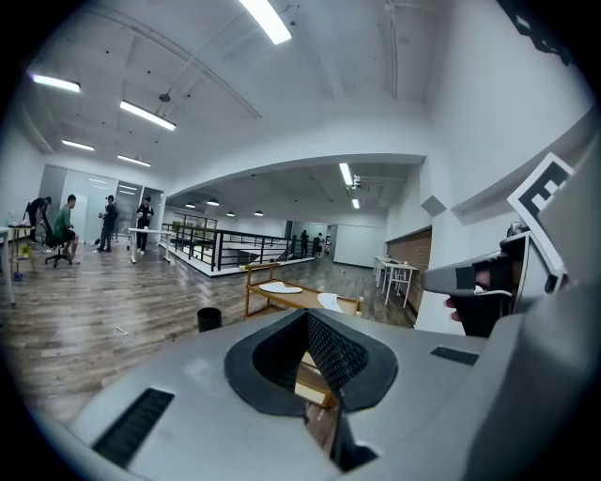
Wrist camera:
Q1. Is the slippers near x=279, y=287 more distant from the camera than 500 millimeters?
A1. Yep

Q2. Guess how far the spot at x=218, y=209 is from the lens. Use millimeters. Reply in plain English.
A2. The range from the camera to the spot at x=218, y=209 is 5025 millimeters.

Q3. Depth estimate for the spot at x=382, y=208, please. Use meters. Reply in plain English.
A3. The spot at x=382, y=208 lies at roughly 5.715 meters from the camera.

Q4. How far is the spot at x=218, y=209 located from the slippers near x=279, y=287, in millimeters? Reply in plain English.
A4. The direct distance between the spot at x=218, y=209 and the slippers near x=279, y=287 works out to 5456 millimeters.

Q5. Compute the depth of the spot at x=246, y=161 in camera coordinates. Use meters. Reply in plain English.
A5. The range from the camera to the spot at x=246, y=161 is 2.370 meters.

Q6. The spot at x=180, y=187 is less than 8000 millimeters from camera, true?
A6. Yep

